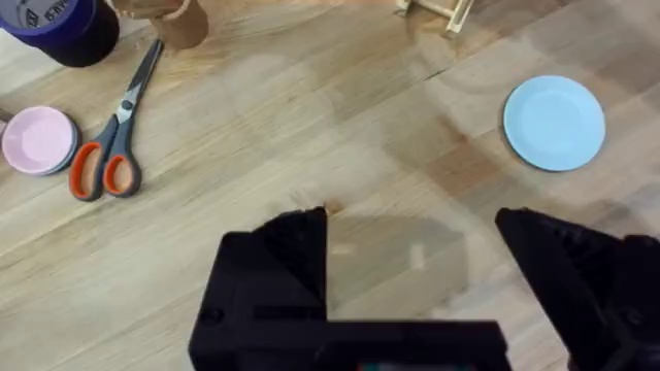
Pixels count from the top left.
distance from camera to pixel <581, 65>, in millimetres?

451 millimetres

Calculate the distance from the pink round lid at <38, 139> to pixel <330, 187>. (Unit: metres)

0.343 metres

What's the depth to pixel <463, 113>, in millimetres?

443 millimetres

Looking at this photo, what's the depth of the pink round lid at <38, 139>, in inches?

17.1 inches

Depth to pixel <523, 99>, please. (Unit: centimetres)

43.8 centimetres

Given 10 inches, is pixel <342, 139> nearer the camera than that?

no

